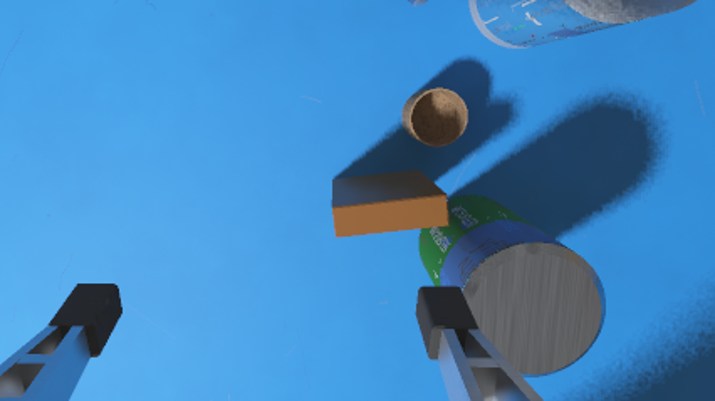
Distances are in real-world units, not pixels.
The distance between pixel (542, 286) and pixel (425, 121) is 136 millimetres.
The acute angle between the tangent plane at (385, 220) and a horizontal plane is 0 deg.
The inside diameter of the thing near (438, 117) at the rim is 31 millimetres.
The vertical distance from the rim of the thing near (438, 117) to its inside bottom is 26 millimetres.
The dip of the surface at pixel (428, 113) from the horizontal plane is 0 deg.
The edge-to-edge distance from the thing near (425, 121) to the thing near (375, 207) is 18 millimetres.
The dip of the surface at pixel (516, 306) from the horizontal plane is 0 deg.
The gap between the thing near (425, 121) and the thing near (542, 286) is 39 millimetres.
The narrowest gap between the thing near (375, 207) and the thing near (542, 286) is 13 millimetres.
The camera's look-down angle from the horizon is 78 deg.
